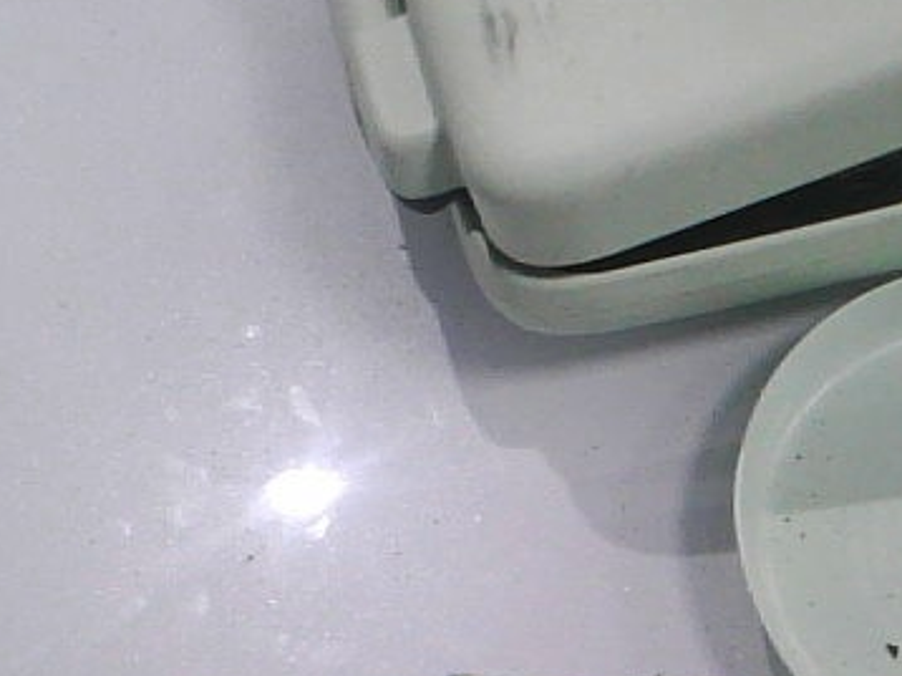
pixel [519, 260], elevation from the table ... 6.6 centimetres
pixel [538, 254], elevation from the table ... 7.2 centimetres
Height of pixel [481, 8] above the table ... 10.1 centimetres
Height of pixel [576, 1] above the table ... 10.6 centimetres
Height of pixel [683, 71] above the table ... 10.7 centimetres
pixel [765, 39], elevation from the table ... 11.2 centimetres
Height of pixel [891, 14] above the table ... 11.9 centimetres
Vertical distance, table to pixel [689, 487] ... 0.0 centimetres
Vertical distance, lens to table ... 33.4 centimetres
